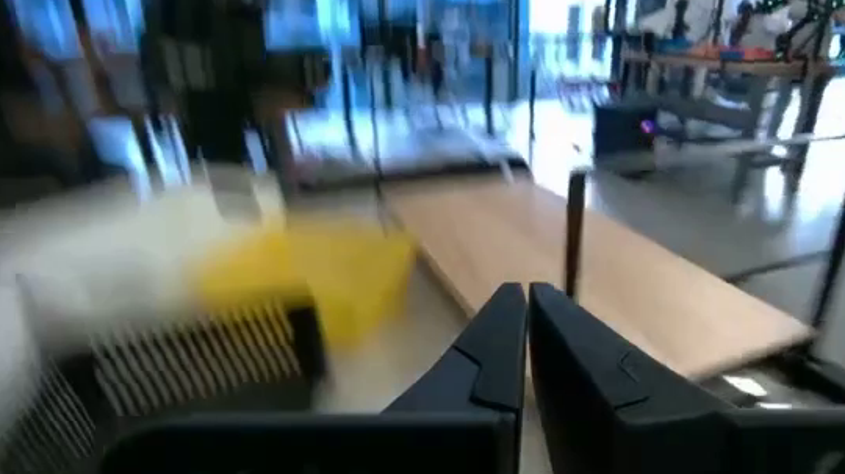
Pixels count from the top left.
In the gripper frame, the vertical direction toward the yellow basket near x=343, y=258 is down.
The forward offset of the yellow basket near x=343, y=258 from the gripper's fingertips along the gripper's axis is 36.6cm.
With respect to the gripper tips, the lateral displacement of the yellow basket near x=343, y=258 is 15.5cm to the left.
